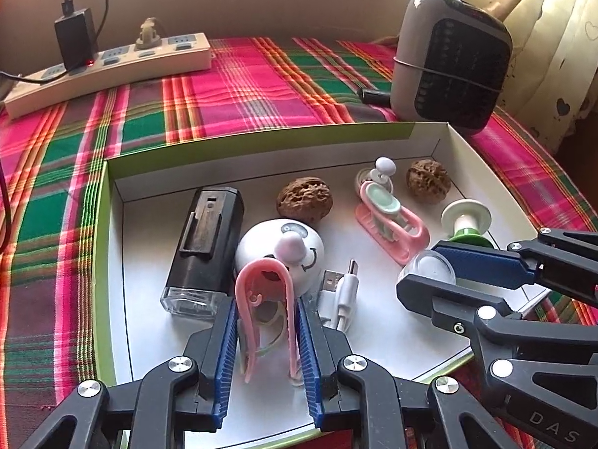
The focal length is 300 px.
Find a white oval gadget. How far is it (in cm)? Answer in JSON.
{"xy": [300, 251], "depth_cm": 13.2}
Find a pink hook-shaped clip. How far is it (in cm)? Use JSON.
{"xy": [251, 287], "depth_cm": 11.5}
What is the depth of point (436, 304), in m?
0.11
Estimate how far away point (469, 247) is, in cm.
12.8
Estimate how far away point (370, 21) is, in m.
0.44
